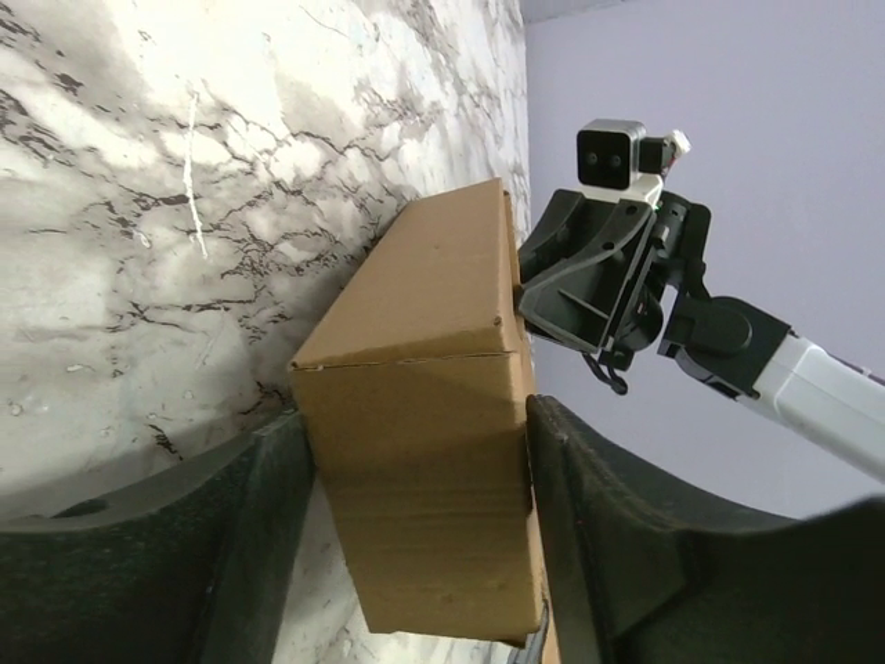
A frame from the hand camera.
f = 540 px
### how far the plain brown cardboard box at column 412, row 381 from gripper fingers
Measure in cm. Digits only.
2.6

